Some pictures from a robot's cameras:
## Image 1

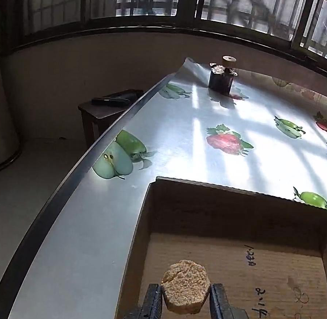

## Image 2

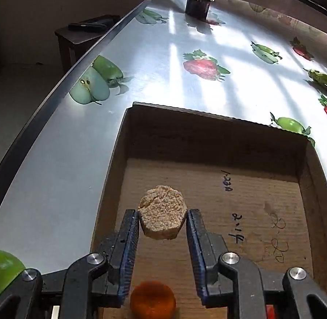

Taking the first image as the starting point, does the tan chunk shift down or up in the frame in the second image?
up
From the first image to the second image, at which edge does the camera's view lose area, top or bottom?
top
